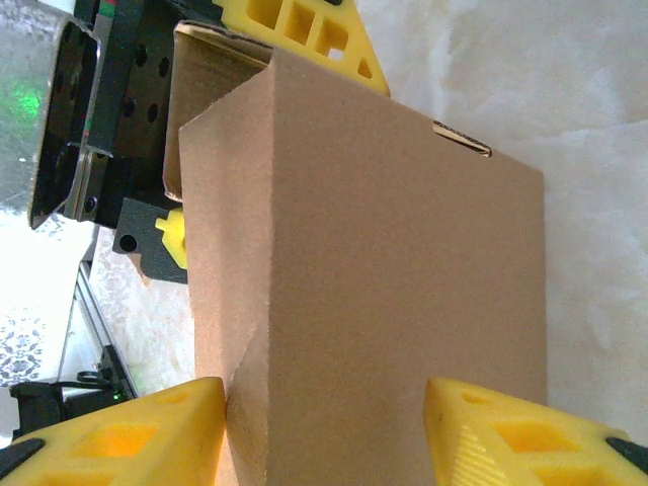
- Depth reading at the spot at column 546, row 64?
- roughly 18.0 centimetres
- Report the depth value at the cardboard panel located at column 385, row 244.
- roughly 10.3 centimetres
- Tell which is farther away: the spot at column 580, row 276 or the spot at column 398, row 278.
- the spot at column 580, row 276
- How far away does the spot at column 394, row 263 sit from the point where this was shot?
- roughly 10.5 centimetres
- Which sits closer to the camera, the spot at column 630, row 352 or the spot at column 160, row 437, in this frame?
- the spot at column 160, row 437
